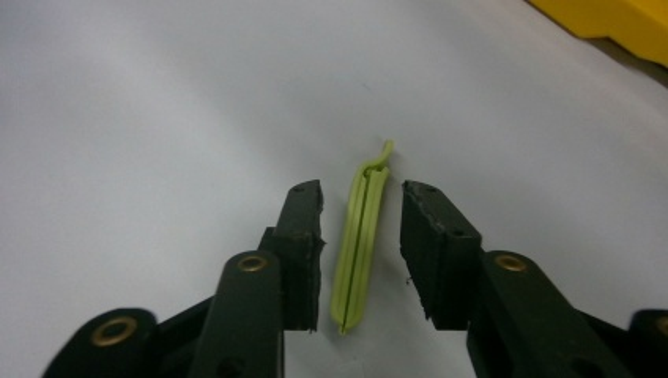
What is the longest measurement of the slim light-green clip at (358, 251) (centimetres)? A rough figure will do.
About 6 centimetres.

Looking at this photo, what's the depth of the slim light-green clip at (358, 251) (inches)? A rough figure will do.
The camera is 4 inches from the slim light-green clip at (358, 251).

